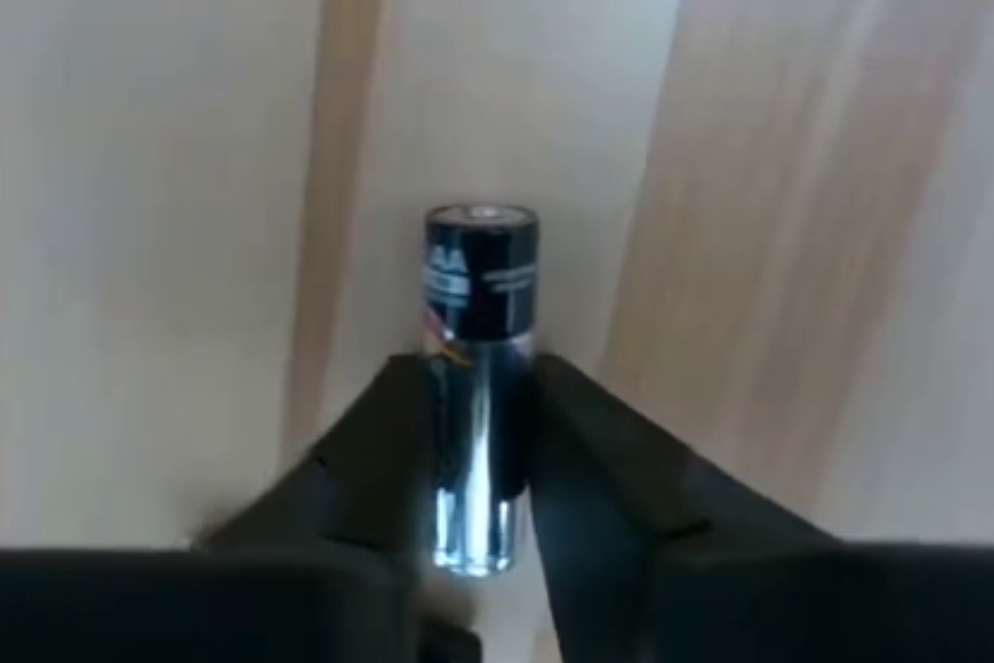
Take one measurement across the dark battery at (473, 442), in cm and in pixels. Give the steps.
Real size ≈ 4.5 cm
Edge pixels: (469, 575), (482, 205)
Size in the image = √((482 - 469)² + (575 - 205)²) = 370 px
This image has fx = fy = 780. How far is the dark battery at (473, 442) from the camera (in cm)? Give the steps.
Depth = focal length × real size / size in the image = 780 × 4.5 / 370 = 9.5 cm
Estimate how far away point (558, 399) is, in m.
0.088
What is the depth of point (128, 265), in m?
0.101
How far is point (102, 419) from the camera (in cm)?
10.8
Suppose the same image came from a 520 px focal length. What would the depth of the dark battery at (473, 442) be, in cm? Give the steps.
Depth = focal length × real size / size in the image = 520 × 4.5 / 370 = 6.3 cm
